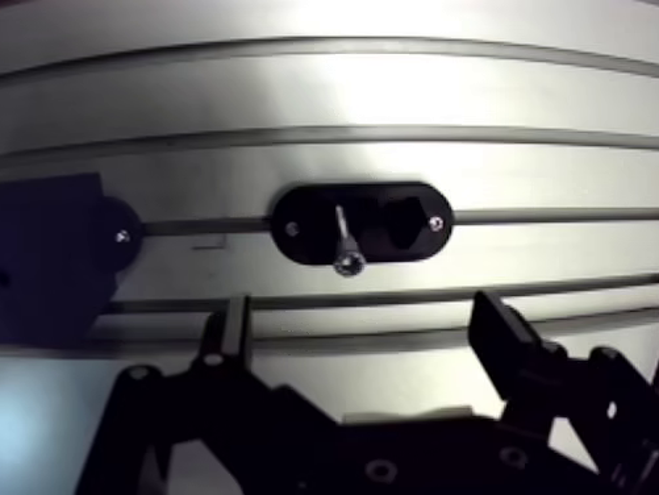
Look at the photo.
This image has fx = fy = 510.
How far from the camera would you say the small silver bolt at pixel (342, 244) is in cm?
24.6 cm
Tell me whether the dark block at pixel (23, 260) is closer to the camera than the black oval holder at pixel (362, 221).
yes
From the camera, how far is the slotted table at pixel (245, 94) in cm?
26.2 cm
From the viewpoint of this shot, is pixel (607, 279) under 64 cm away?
yes
